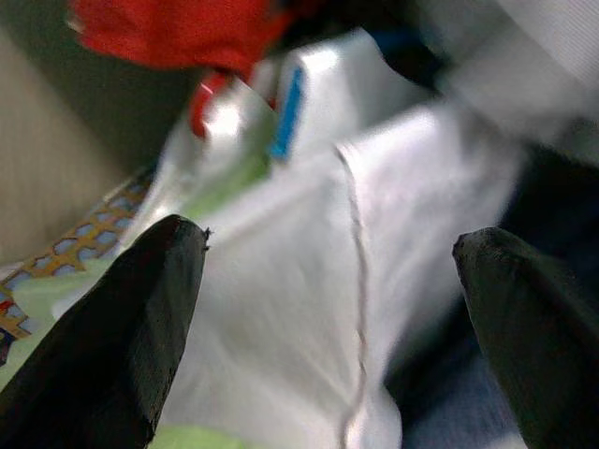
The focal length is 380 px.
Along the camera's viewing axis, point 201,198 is 19.9 cm out.
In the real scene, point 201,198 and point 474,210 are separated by 13.8 cm, point to point.
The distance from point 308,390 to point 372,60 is 14.8 cm.
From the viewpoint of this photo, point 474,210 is 18.5 cm away.
